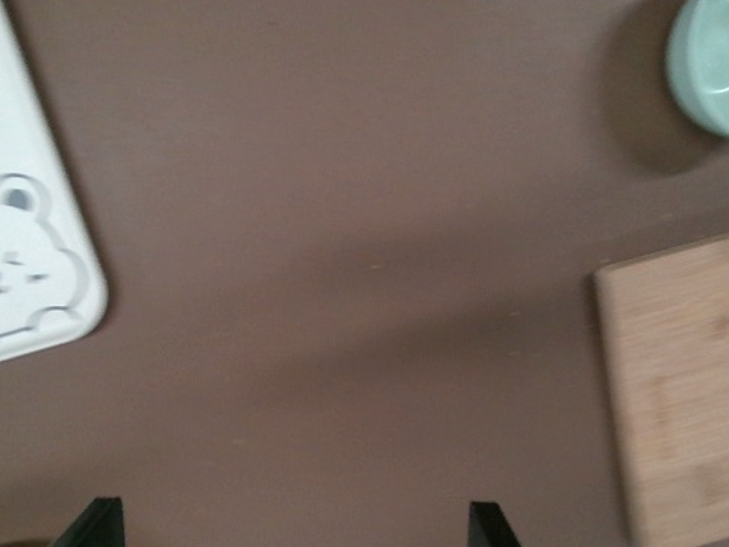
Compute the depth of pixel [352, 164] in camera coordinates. 15.6 inches
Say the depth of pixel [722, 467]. 17.8 inches
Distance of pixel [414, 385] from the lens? 16.7 inches
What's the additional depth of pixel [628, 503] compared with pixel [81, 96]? 3.7 inches
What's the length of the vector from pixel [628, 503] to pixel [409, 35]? 15.3 inches
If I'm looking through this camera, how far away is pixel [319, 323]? 16.1 inches
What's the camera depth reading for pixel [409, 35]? 15.3 inches
